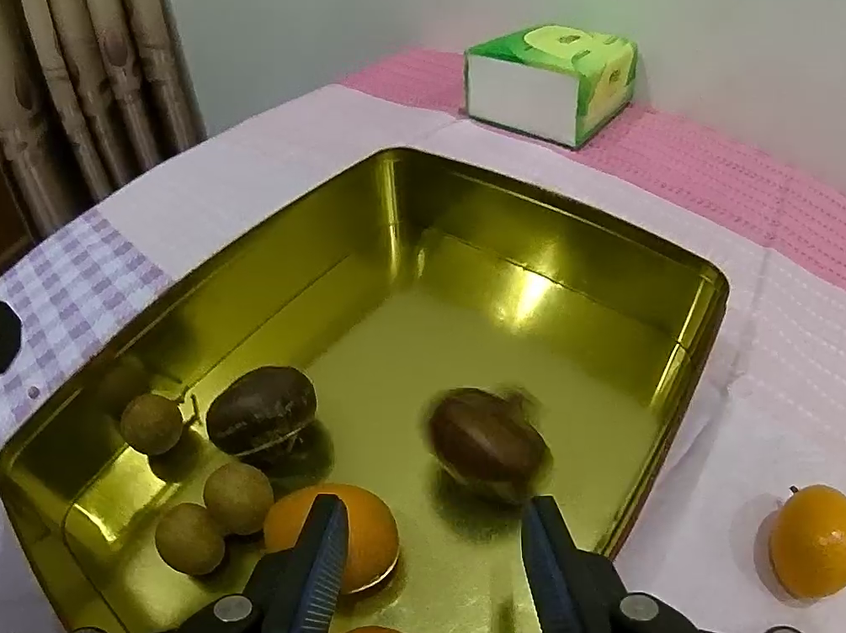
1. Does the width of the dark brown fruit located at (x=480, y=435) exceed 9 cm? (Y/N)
N
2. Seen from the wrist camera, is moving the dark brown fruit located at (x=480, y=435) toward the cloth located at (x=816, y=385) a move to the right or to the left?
Right
